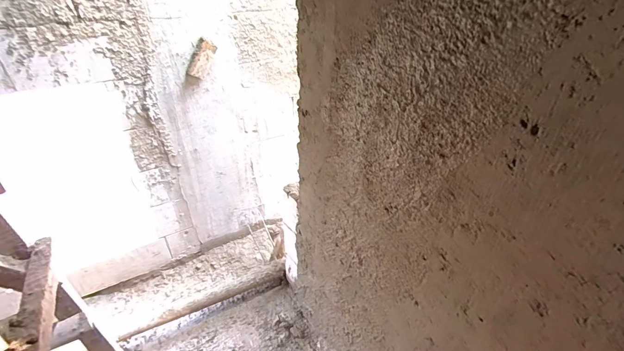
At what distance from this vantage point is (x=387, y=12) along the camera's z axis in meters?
0.603

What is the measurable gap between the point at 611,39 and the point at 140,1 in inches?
48.57

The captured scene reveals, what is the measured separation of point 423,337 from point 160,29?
1.305 meters

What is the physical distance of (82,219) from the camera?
141.1 centimetres

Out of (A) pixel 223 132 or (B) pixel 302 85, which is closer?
(B) pixel 302 85

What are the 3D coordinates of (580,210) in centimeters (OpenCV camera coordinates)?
(39.1, 5.1, 46.2)

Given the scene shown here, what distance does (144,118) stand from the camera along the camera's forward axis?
1253 mm

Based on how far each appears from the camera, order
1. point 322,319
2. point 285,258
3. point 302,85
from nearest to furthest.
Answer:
1. point 302,85
2. point 322,319
3. point 285,258

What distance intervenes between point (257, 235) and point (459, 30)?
1556 mm

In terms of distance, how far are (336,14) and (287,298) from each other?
1309mm

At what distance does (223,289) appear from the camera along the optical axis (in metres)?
1.512

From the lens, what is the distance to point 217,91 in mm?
1336

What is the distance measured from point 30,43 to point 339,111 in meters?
0.987

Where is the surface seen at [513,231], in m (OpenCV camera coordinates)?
(0.353, 0.098, 0.555)

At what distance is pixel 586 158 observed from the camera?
43.6cm

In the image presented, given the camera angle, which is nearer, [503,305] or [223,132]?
[503,305]

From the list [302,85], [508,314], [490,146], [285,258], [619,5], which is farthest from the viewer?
[285,258]

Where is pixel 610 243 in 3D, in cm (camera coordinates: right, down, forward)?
(42.1, 9.5, 44.7)

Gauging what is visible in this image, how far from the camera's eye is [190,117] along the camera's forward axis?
1.342 m

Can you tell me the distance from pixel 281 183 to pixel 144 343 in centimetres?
97.6

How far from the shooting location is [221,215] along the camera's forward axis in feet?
5.561

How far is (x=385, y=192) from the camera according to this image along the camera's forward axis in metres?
0.776

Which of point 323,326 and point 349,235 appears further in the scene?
point 323,326
